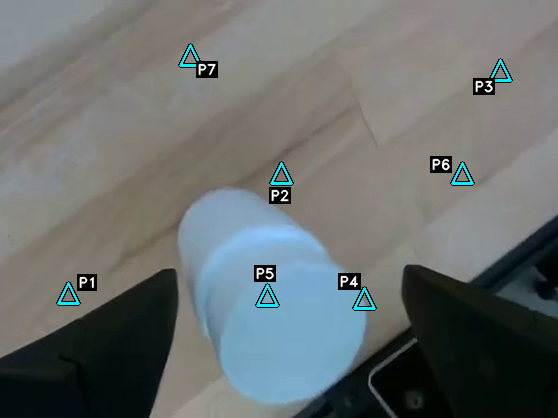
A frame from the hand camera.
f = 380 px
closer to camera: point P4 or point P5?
Point P5, I think.
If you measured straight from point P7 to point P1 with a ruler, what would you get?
I get 9.6 centimetres.
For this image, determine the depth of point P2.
Estimated at 14.8 centimetres.
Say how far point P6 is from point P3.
Best guess: 4.7 centimetres.
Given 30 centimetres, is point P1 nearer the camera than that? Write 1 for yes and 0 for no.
1
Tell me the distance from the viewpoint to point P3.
About 17.1 centimetres.
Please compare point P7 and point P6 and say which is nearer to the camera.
Point P7 is closer to the camera.
